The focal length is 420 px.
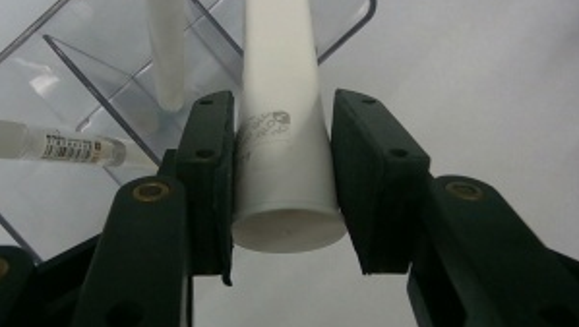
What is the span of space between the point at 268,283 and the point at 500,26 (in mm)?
184

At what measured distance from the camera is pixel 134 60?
0.209 metres

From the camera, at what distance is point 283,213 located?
0.316 ft

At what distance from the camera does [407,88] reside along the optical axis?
22.6 cm

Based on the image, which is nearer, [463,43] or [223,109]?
[223,109]

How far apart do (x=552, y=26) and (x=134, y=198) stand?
0.798ft

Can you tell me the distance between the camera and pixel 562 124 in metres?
0.237

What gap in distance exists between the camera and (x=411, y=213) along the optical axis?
0.277 ft

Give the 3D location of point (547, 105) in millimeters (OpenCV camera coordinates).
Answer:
(137, -31, 235)

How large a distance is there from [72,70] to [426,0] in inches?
7.41

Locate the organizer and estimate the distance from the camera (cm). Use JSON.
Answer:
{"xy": [84, 78], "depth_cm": 19.9}

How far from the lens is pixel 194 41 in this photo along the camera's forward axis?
21.2 centimetres

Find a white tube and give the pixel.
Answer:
[281, 115]

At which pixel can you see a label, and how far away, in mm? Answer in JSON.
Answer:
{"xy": [68, 148], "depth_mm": 137}

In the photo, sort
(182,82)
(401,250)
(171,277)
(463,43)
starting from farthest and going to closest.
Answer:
(463,43)
(182,82)
(401,250)
(171,277)

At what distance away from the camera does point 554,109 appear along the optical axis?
9.27 inches

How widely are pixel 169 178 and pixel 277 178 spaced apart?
26mm

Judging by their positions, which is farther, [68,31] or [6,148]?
[68,31]

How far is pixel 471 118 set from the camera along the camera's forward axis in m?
0.231

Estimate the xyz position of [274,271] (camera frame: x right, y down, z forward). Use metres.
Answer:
(-0.009, 0.057, 0.226)

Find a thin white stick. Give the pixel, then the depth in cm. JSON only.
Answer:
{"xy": [163, 4], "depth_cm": 12.3}
